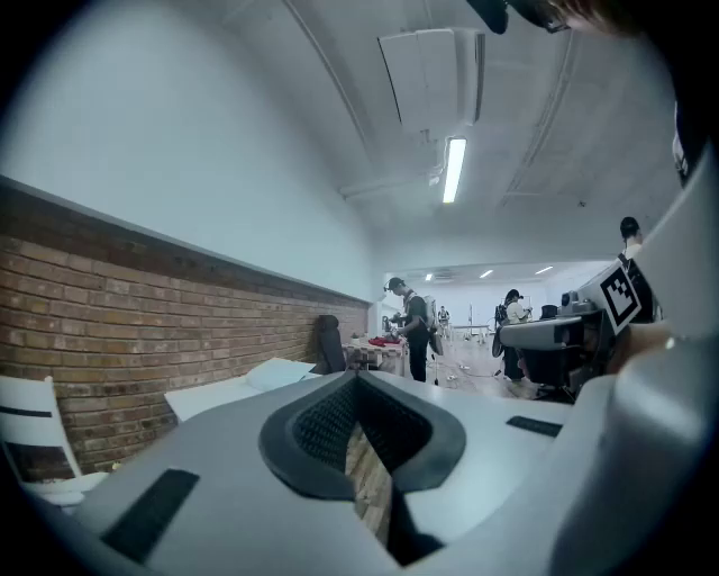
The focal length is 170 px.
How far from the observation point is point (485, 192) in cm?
241.1

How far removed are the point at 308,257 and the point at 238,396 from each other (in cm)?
110.4

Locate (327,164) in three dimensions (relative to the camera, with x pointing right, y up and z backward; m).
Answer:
(-0.324, 1.461, -1.722)

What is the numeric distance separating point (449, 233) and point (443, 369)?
273.3cm

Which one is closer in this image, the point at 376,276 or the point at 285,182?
the point at 285,182

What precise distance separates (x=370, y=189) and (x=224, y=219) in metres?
1.863

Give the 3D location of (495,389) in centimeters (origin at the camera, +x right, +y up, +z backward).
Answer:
(211.4, -151.4, -189.0)

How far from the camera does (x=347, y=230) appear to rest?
2.250 metres

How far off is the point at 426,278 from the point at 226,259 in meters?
5.513

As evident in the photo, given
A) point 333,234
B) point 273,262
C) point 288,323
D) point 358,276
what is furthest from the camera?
point 358,276

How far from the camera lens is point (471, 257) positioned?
2.913 meters

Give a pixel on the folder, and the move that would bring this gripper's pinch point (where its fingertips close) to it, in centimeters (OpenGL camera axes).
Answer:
(279, 372), offset (-40.9, -39.0, -69.2)

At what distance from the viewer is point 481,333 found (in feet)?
14.358

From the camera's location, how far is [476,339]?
4398 millimetres

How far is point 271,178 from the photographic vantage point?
0.971 meters

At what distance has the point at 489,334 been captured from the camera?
4.288 meters

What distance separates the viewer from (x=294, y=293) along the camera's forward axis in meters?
1.408

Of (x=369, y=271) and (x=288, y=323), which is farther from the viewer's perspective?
(x=369, y=271)
